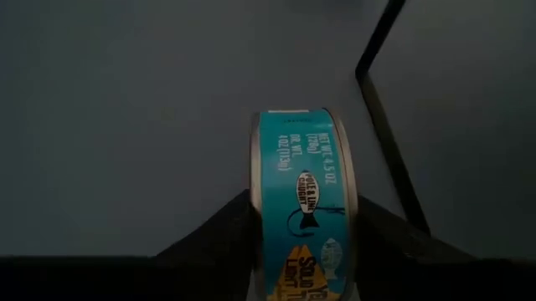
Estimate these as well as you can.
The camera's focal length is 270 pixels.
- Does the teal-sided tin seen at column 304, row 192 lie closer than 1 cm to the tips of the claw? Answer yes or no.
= No.
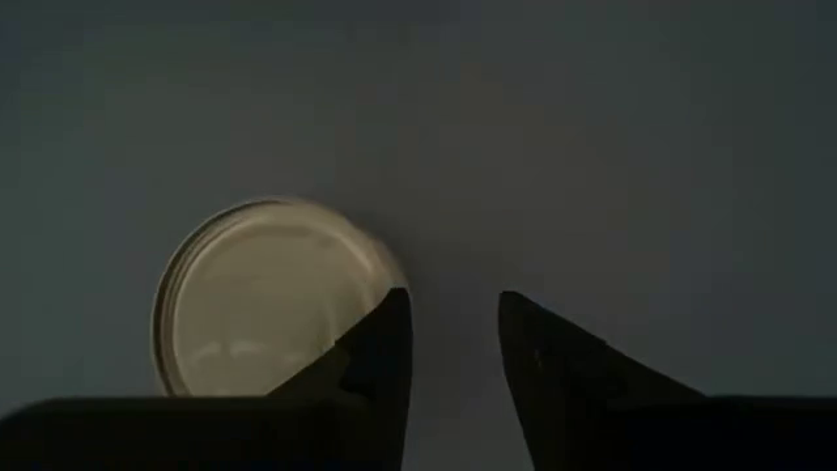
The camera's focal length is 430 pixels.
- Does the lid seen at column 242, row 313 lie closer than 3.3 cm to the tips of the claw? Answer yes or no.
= No.
